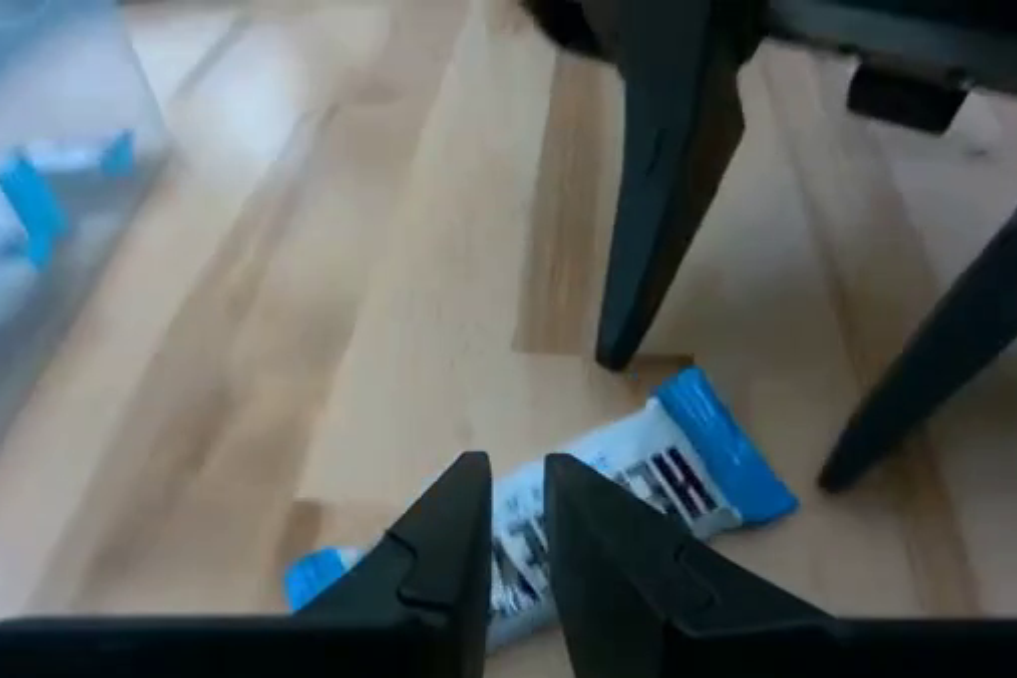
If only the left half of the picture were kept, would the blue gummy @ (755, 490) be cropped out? Yes
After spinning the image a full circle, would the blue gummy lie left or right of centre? Right
